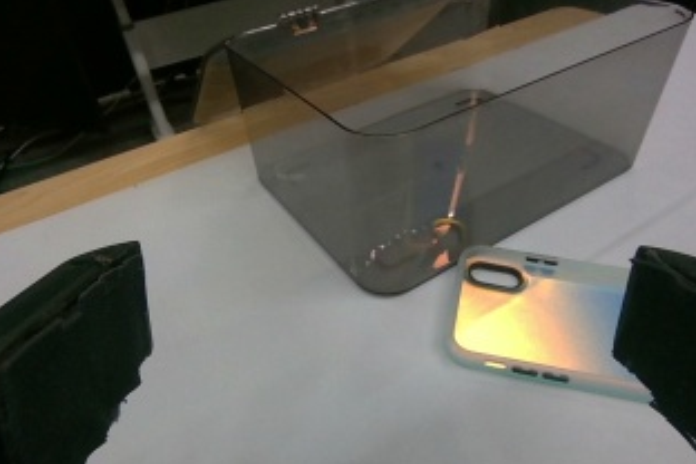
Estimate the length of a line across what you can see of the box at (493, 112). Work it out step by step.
Physical span: about 25.6 cm
Edges: (260, 175), (671, 64)
Span in pixels = sqrt((671 - 260)^2 + (175 - 64)^2) = 426 px
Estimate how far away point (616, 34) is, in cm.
31.3
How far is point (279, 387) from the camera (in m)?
0.226
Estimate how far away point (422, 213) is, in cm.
23.2
